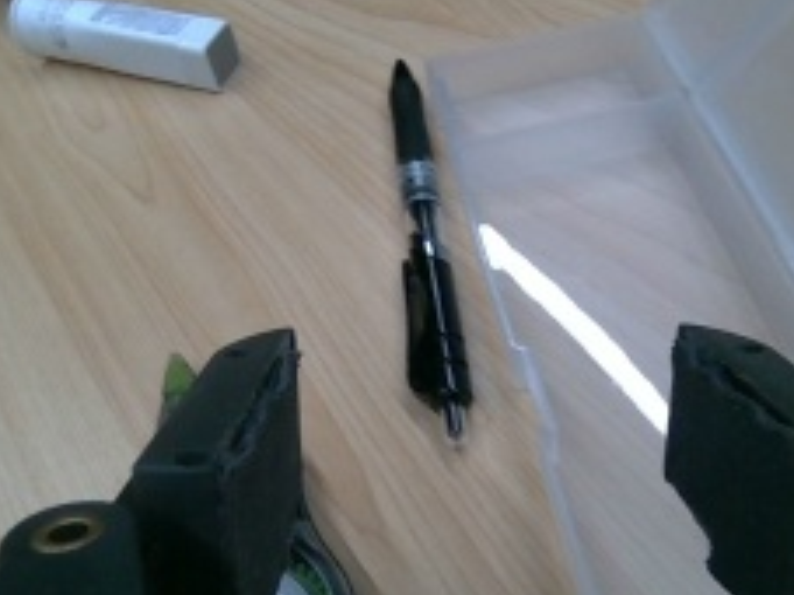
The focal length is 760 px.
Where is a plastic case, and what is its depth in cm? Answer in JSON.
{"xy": [792, 166], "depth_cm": 20.1}
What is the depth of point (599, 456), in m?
0.182
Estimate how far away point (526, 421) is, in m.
0.190
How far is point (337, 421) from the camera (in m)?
0.197
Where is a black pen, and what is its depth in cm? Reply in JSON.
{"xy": [435, 334], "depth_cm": 19.9}
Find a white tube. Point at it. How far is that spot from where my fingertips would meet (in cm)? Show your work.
Where the fingertips would meet: at (482, 373), depth ≈ 11.2 cm
White tube: at (141, 40), depth ≈ 27.3 cm
Ahead = object depth − fingertip depth = 27.3 − 11.2 = 16.1 cm
Right of the fingertips ≈ -11.0 cm
Down from the fingertips ≈ -11.0 cm
Total distance = √(ahead² + right² + down²) = √(16.1² + (-11.0)² + (-11.0)²) = 22.4 cm
